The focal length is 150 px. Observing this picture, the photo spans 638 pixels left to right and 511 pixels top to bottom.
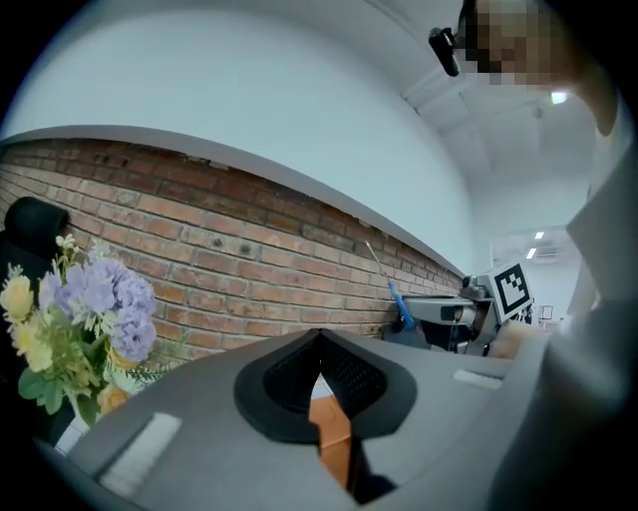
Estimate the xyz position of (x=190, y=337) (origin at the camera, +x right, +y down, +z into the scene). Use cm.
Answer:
(-37.7, 24.6, 33.4)

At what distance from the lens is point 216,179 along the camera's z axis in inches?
15.41

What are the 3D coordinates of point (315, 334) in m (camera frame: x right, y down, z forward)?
(-0.002, 0.055, 0.097)

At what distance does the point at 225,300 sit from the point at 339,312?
409mm

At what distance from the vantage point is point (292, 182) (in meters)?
0.42

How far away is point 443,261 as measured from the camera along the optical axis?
0.90 meters

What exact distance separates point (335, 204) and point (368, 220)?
0.16 m

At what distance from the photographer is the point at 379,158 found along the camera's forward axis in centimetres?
53.8

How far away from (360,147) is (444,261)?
0.96 metres

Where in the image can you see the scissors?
(399, 300)

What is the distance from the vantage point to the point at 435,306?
0.16m

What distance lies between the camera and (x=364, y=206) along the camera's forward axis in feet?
1.58

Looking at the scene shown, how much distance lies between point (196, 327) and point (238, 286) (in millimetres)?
182

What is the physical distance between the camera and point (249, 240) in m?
0.44

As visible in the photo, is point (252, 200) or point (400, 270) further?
point (400, 270)

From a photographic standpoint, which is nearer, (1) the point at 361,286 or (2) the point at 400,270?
(1) the point at 361,286

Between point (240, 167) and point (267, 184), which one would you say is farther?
point (267, 184)

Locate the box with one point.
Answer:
(335, 435)

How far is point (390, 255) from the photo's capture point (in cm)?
73.2
